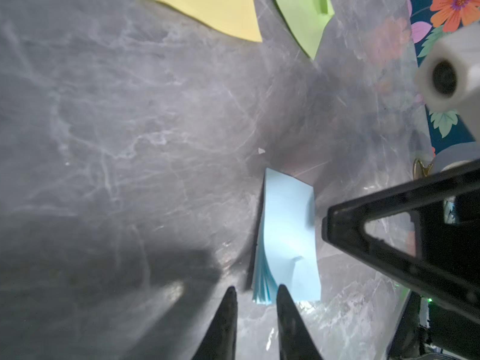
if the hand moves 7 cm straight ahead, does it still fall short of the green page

yes

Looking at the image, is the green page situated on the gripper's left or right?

right

